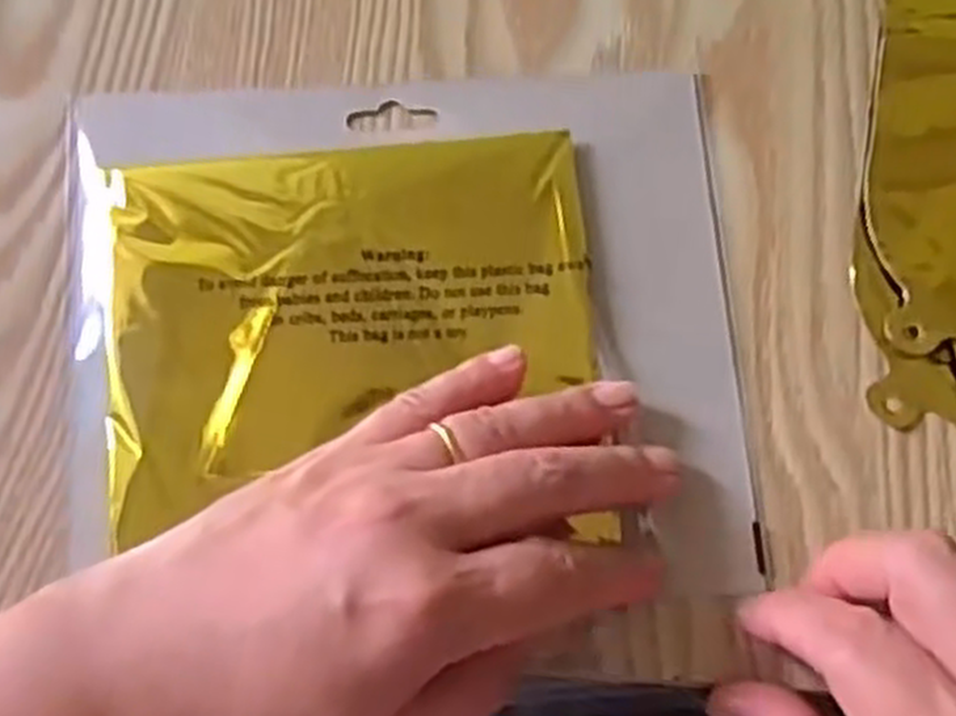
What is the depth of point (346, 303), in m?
0.295
